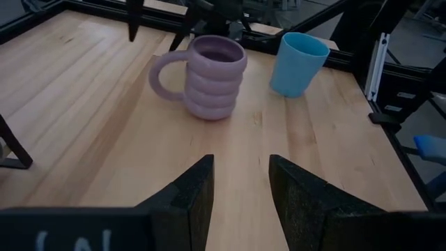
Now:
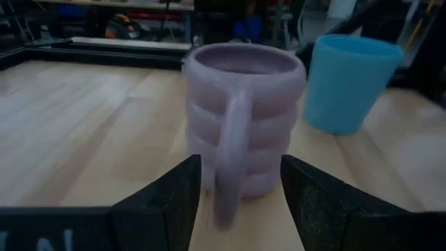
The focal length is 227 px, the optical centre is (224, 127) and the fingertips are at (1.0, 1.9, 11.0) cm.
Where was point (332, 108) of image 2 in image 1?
[286, 80]
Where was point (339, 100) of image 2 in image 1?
[290, 76]
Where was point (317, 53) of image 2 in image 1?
[282, 43]
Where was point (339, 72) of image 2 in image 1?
[291, 60]
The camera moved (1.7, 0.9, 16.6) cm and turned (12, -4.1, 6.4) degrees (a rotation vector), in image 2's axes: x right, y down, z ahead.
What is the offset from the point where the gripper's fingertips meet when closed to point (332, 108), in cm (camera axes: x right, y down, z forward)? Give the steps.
Match in image 1: (286, 80)
Lens distortion: small
Corrected for the turn = (286, 80) rotated by (-12, 4.1, -6.4) degrees = (299, 120)
Parallax in x = 299 - 332 = -33 px
Pixels from centre = 299 - 224 = 75 px
Depth = (focal length * move right - pixels from centre * move ahead) / parallax = (227 * 1.7 - 75 * 16.6) / (-33) = (385.9 - 1245) / (-33) = -859.1 / (-33) = 26.0 cm
Right of the camera: about 12.5 cm
Down from the camera: about -2.2 cm
From the fingertips = (right, down, depth) - fingertips = (12.5, -2.2, 26.0) - (1.0, 1.9, 11.0) = (11.5, -4.1, 15.0) cm
If I closed now, would that point be between the fingertips? no
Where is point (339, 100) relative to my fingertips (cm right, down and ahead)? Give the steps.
Match in image 1: (290, 76)
Lens distortion: small
Corrected for the turn = (290, 76) rotated by (-12, 4.1, -6.4) degrees = (302, 116)
Parallax in x = 302 - 339 = -37 px
Pixels from centre = 302 - 224 = 78 px
Depth = (focal length * move right - pixels from centre * move ahead) / parallax = (227 * 1.7 - 78 * 16.6) / (-37) = (385.9 - 1294.8) / (-37) = -908.9 / (-37) = 24.6 cm
Right of the camera: about 12.6 cm
Down from the camera: about -3.0 cm
From the fingertips = (right, down, depth) - fingertips = (12.6, -3.0, 24.6) - (1.0, 1.9, 11.0) = (11.6, -4.9, 13.6) cm
If I closed now, would that point be between the fingertips? no
